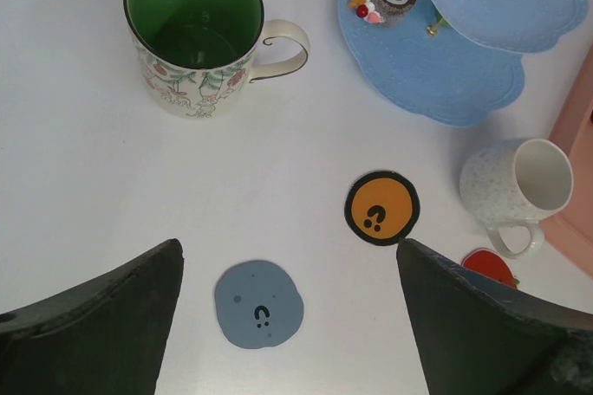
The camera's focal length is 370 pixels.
- To centre the green mug at <198, 32> in a zoomed-in view, which direction should the view window pan, left or right?
- Left.
- To grab the green mug at <198, 32> from the side while staying clear of the cream mug at <498, 173>, approach from its right or left side, camera's view?
- Left.
